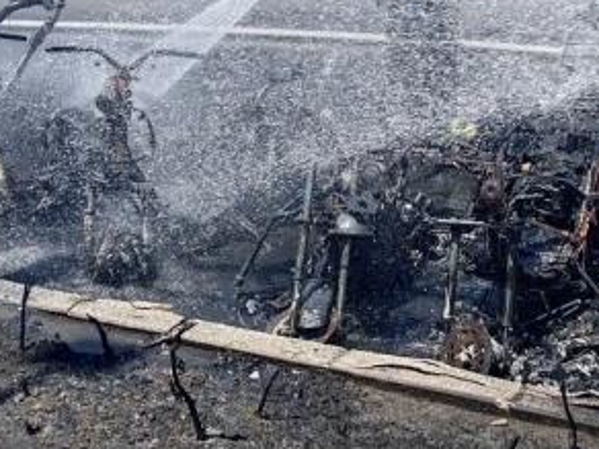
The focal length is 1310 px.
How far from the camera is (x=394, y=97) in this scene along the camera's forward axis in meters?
6.91

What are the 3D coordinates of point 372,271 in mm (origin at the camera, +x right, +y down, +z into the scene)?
(298, 188, 5297)

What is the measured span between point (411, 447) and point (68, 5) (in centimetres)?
889

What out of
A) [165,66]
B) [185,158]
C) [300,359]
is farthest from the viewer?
[165,66]

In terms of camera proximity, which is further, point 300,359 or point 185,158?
point 185,158

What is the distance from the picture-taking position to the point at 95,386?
4.54m

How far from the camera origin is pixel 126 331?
494 cm

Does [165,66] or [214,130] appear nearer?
[214,130]

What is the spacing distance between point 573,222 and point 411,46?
2109 millimetres

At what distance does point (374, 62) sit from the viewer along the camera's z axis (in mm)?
7538

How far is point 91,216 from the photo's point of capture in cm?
581

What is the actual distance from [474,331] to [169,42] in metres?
4.66

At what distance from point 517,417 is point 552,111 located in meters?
3.01

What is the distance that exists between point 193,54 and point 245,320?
182cm

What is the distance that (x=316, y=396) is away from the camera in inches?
173

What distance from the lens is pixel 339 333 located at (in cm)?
487

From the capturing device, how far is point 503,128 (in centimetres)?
609

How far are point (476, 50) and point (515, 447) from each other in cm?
486

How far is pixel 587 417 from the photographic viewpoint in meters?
4.07

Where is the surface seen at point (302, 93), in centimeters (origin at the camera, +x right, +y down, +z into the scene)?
(2, -70, 694)

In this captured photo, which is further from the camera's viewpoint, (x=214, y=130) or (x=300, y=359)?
(x=214, y=130)

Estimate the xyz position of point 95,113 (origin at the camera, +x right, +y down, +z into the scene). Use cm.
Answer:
(-99, -55, 648)

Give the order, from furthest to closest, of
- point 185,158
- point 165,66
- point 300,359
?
point 165,66, point 185,158, point 300,359
